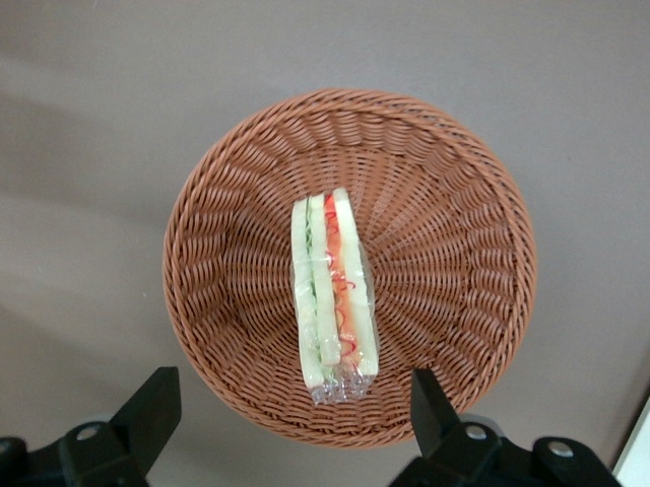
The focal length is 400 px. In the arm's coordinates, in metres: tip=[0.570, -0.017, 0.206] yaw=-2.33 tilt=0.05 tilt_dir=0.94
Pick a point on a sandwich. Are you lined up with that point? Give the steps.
Sandwich: at (333, 294)
Where the gripper would land: (316, 301)
Offset right in the image ≈ 0.012 m
Offset up in the image ≈ 0.003 m
Image right, in the arm's axes = (cos(yaw), sin(yaw)) = (cos(-2.33), sin(-2.33)) = (-0.688, -0.725)
Image up, in the arm's axes = (-sin(yaw), cos(yaw)) = (0.725, -0.688)
Move = offset right × image right + offset up × image up = 0.012 × (-0.688, -0.725) + 0.003 × (0.725, -0.688) = (-0.006, -0.011) m
New position = tip + move = (0.570, -0.017) + (-0.006, -0.011) = (0.564, -0.028) m
Distance to move = √((-0.006)² + (-0.011)²) = 0.013 m
Lined up (within 0.02 m)? 0.013 < 0.02, so yes
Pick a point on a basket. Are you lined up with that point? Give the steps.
Basket: at (234, 203)
Where the gripper would land: (316, 301)
Offset right in the image ≈ -0.076 m
Offset up in the image ≈ 0.061 m
Image right, in the arm's axes = (cos(yaw), sin(yaw)) = (cos(-2.33), sin(-2.33)) = (-0.688, -0.725)
Image up, in the arm's axes = (-sin(yaw), cos(yaw)) = (0.725, -0.688)
Move = offset right × image right + offset up × image up = -0.076 × (-0.688, -0.725) + 0.061 × (0.725, -0.688) = (0.097, 0.013) m
New position = tip + move = (0.570, -0.017) + (0.097, 0.013) = (0.667, -0.004) m
Distance to move = √(0.097² + 0.013²) = 0.098 m
Lined up (within 0.02 m)? 0.098 ≥ 0.02, so no
